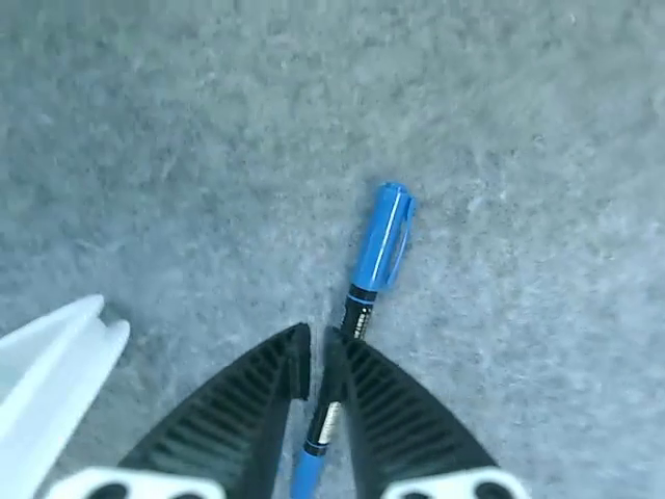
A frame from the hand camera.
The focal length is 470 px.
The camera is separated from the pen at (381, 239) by 174 mm.
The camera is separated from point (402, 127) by 176 mm.
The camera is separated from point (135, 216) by 196 mm.
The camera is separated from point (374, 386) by 106 mm.
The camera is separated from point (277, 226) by 188 mm.
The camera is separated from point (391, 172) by 179 mm.
